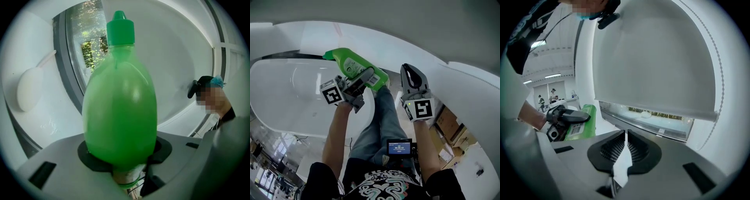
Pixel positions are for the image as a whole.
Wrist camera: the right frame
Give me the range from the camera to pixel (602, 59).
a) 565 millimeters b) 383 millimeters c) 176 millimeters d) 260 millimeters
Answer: b)
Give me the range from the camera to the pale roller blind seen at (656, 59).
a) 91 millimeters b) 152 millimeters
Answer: b)
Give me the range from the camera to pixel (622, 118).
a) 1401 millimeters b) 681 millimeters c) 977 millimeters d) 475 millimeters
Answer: b)
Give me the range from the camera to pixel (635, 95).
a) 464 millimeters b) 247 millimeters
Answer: b)
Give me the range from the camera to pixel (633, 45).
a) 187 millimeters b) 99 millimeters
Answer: a)
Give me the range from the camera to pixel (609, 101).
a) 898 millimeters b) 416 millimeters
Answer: b)
